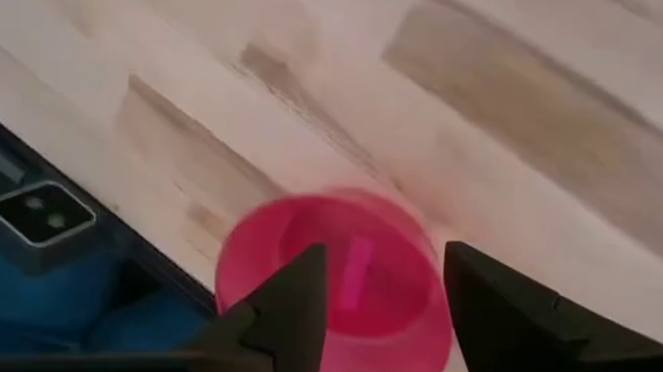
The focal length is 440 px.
camera-to-pink bowl near (363, 311) distance (millimeters): 253
pixel (573, 63) depth (millimeters): 183
lens-to-pixel (209, 234) distance (millimeters): 282
dist the pink bowl near (363, 311) to pixel (77, 238) (millimeters): 181
pixel (77, 238) vs pixel (505, 177) depth delta (millimeters): 65
pixel (347, 59) depth value (millimeters): 217
pixel (369, 122) depth from viewpoint (millimeters): 223
viewer distance to pixel (227, 113) (millimeters): 250
